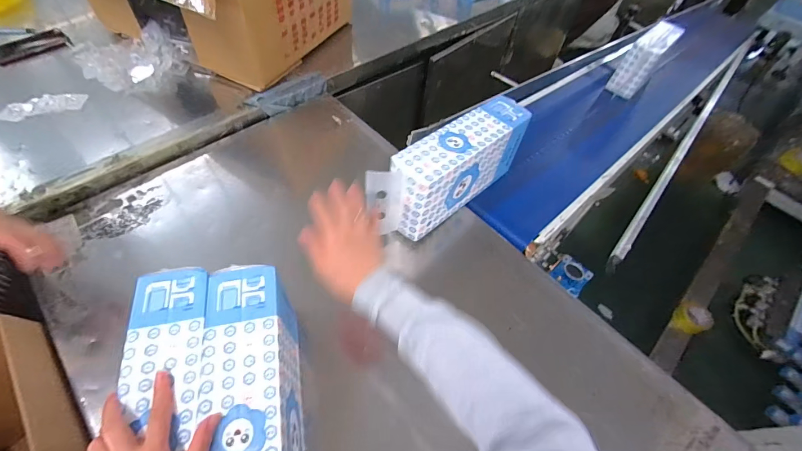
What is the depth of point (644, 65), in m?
1.113
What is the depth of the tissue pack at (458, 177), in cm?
70.0
